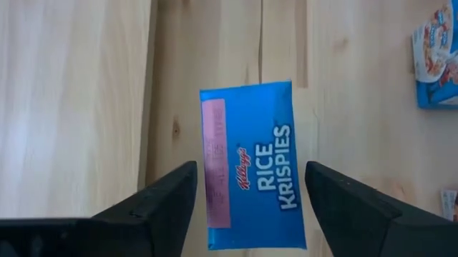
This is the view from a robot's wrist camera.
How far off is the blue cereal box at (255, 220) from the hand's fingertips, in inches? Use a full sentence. The blue cereal box at (255, 220) is located 1.0 inches from the end effector's fingertips.
